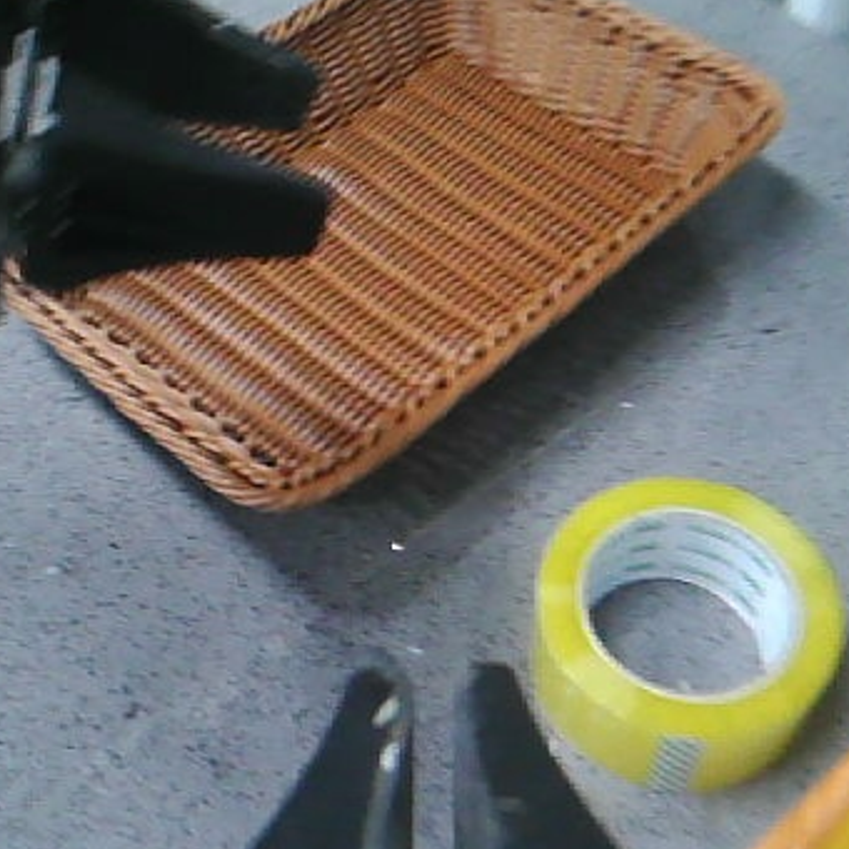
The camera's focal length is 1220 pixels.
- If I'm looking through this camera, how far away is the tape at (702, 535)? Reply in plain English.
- 48.5 centimetres, roughly.
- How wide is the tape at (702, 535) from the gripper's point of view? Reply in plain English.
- 10.9 centimetres, roughly.
